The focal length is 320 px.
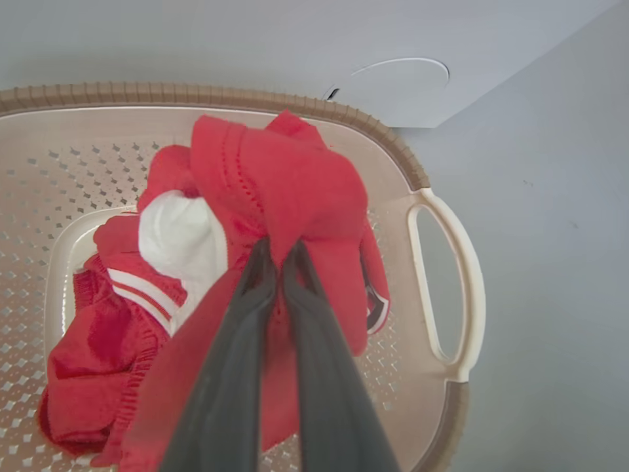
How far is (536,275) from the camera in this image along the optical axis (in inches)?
17.36

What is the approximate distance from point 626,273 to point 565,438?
26.1 cm

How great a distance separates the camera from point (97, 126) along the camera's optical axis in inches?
7.13

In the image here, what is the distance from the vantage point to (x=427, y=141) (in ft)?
1.351

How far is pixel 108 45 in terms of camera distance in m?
0.185

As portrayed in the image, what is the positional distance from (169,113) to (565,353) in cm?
52.3

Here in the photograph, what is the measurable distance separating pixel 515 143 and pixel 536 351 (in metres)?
0.282

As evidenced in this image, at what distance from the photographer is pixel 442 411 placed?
207 millimetres

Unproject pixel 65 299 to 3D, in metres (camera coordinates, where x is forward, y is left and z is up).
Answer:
(0.258, 0.214, -0.055)

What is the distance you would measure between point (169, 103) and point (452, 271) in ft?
1.165

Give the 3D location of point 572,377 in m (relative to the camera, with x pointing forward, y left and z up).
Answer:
(0.426, -0.326, -0.178)

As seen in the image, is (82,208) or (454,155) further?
(454,155)

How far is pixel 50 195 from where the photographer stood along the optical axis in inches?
8.45

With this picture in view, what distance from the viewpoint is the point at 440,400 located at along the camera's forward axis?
0.211m

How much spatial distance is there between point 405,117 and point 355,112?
0.153 m

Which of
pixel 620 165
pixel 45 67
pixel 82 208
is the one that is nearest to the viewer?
pixel 45 67

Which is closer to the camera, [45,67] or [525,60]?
[45,67]

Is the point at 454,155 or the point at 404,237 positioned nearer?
the point at 404,237

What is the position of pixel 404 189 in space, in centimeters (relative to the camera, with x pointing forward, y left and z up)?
(23.7, -6.4, 3.4)

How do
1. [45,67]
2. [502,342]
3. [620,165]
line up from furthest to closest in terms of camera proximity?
[620,165] → [502,342] → [45,67]

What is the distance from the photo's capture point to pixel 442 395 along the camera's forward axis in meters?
0.212

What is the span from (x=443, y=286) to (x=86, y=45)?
40.2 centimetres

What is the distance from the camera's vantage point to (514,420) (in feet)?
1.278
